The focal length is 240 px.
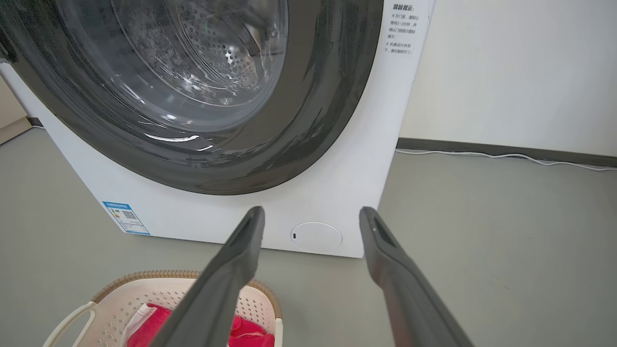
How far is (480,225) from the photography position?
585 millimetres

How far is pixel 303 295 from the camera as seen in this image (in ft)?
1.515

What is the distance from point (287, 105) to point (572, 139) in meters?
0.985

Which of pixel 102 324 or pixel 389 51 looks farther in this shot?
pixel 102 324

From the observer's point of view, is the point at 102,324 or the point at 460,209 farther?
the point at 460,209

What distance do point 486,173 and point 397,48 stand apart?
70.2cm

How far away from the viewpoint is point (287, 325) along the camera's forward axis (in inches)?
16.60

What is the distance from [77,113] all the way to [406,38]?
1.451ft

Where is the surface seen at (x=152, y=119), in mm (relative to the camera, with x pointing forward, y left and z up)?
(337, 224, 107)

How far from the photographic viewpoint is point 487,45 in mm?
600

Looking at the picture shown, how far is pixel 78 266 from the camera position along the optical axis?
1.737 feet

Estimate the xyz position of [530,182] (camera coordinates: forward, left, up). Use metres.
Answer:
(0.708, -0.688, 0.034)

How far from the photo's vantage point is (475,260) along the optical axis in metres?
0.508

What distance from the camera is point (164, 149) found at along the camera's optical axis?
34.6 centimetres

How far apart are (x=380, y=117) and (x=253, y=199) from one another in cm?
24.8

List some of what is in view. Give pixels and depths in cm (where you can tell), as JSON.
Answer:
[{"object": "basket", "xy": [144, 289], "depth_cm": 37.4}, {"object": "white cable", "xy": [506, 155]}]

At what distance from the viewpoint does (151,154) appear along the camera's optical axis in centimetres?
35.1

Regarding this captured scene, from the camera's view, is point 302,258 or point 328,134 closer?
point 328,134
